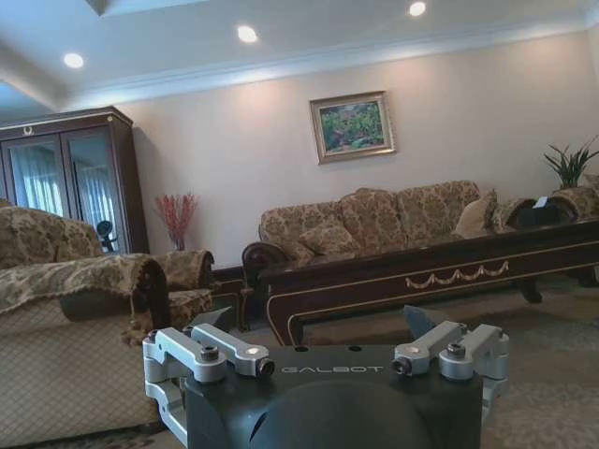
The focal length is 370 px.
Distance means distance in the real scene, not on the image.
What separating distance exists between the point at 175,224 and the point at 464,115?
292.6 cm

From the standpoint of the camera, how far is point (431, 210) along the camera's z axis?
125.17 inches

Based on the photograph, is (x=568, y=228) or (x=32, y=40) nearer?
(x=568, y=228)

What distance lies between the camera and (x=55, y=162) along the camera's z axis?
309.2 cm

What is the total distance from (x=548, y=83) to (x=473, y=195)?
1.523 meters

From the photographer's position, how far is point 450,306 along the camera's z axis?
239.4 centimetres

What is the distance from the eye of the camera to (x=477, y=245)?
4.918ft

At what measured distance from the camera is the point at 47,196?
3112 mm

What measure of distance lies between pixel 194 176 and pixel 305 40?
1.626 m

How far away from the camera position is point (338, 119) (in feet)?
11.593

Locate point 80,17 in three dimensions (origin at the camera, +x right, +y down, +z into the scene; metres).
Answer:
(-1.542, -1.504, 2.567)

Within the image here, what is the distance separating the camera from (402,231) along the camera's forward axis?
10.513 ft

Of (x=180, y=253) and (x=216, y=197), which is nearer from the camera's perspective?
(x=180, y=253)

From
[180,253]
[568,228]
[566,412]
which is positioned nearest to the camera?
[566,412]

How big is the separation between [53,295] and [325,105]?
295.1cm

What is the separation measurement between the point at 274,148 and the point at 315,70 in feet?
2.838

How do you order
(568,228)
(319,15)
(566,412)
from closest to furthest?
(566,412) < (568,228) < (319,15)

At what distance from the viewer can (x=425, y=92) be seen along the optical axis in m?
3.566

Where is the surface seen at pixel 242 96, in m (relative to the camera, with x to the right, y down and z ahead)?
(-0.554, -1.292, 3.547)

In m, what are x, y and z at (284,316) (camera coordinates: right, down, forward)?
(-0.062, 0.350, 1.502)

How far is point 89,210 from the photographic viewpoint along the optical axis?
3.117m

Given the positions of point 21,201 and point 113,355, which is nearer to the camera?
point 113,355

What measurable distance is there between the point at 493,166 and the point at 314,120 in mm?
1790
